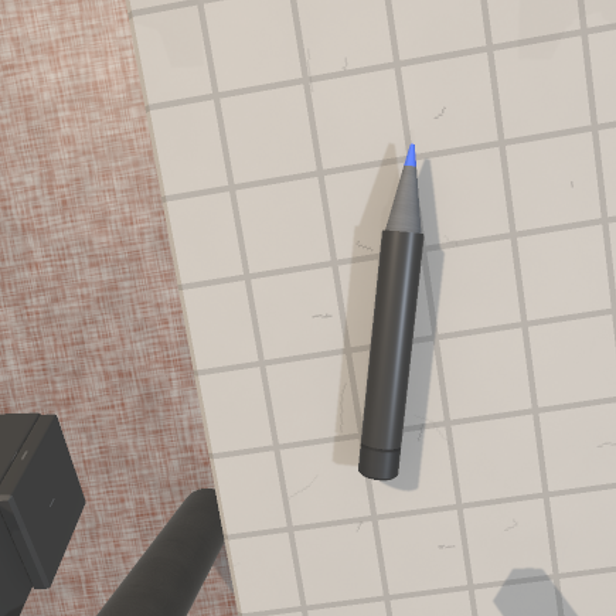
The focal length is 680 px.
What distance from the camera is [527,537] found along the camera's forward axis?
0.744 feet

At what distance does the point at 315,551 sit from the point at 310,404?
5.2cm

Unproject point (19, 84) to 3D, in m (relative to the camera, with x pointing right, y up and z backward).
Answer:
(-0.443, 0.343, -1.093)

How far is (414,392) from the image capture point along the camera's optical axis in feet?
0.74

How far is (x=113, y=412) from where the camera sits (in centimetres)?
112.0

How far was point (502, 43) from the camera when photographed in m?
0.22

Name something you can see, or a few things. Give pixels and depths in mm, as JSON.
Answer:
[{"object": "marker", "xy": [392, 330], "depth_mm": 212}]

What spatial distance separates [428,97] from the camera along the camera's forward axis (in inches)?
8.63

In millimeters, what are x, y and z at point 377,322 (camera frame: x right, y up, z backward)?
(22, -5, -215)

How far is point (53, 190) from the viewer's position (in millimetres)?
1101

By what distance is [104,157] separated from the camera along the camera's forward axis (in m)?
1.09

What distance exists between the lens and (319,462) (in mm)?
231
